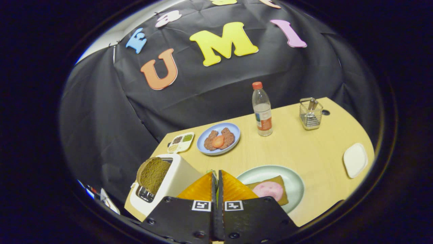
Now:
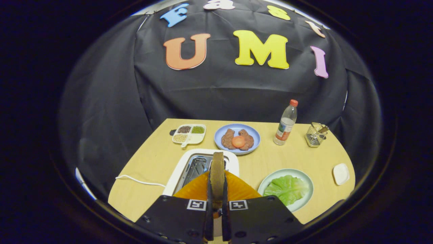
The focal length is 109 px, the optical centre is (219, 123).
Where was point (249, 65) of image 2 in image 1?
[218, 63]
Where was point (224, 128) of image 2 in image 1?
[208, 131]
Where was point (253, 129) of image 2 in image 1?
[234, 126]
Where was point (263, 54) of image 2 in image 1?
[226, 47]
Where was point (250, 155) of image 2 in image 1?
[229, 154]
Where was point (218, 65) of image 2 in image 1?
[191, 73]
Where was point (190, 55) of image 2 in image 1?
[165, 73]
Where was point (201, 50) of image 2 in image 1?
[171, 65]
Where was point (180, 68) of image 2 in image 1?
[162, 87]
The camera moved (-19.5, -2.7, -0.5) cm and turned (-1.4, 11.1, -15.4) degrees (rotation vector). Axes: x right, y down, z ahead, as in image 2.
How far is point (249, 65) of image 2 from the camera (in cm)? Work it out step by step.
Same point in image 1: (218, 63)
Lens distortion: too large to triangulate
Estimated depth ≈ 57.9 cm
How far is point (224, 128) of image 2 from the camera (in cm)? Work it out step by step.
Same point in image 1: (208, 131)
Lens distortion: small
Corrected for the turn = (208, 131) rotated by (1.4, -11.1, 15.4) degrees = (185, 122)
Shift in x = 185 − 224 = -39 px
Pixels from centre = 185 − 219 = -34 px
Depth = (focal length × move right − pixels from centre × move ahead) / shift = (109 × (-19.5) − (-34) × (-0.5)) / (-39) = (-2125.5 − 17) / (-39) = -2142.5 / (-39) = 54.9 cm
